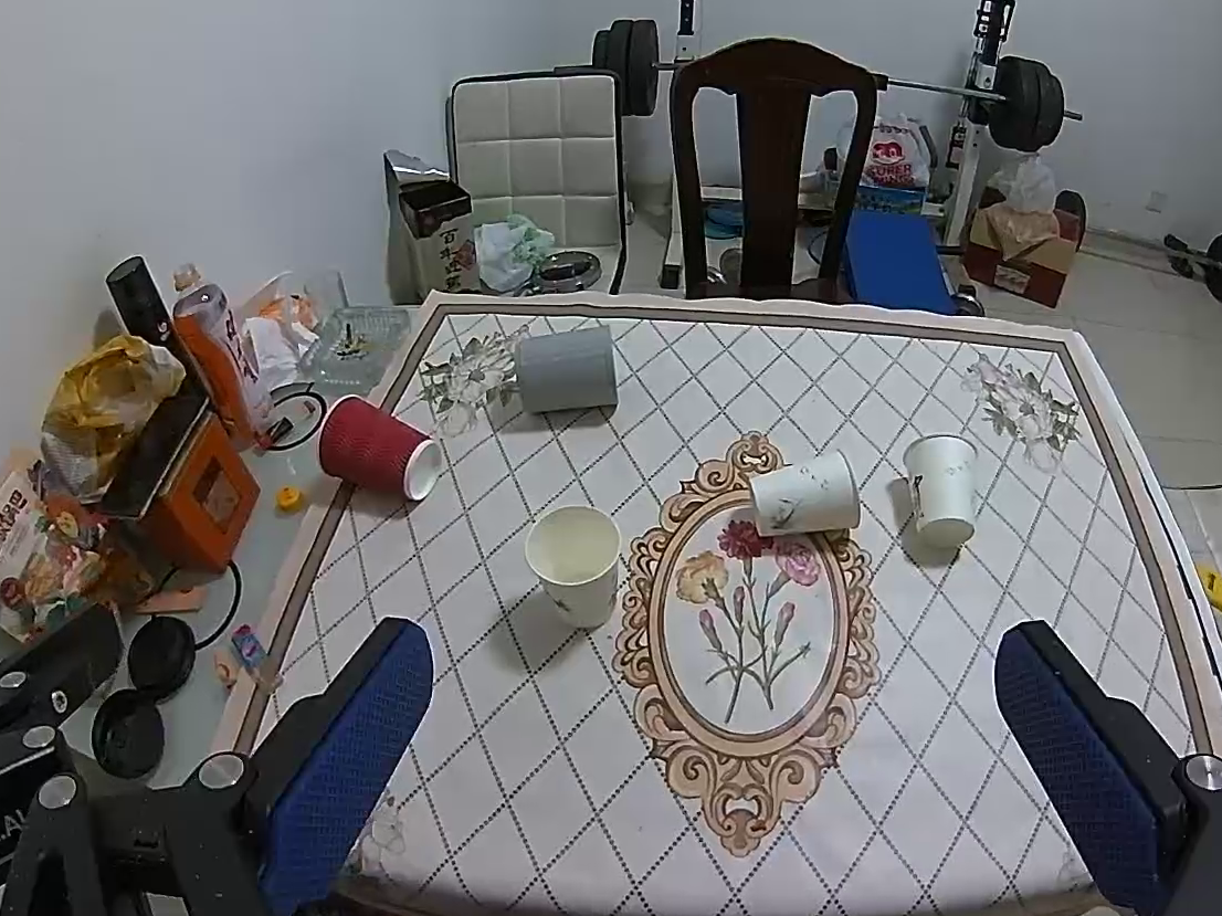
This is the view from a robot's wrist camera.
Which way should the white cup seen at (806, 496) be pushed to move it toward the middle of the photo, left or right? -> left
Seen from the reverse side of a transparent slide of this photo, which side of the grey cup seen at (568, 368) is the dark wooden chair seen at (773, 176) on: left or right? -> left
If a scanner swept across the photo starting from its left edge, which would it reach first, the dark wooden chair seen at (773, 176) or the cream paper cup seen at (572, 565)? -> the cream paper cup
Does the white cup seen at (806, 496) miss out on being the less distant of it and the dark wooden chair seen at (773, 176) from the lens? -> no
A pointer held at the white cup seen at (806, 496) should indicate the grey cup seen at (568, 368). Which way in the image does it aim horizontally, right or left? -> left
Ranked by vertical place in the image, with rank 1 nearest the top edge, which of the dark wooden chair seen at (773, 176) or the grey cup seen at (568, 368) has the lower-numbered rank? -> the dark wooden chair
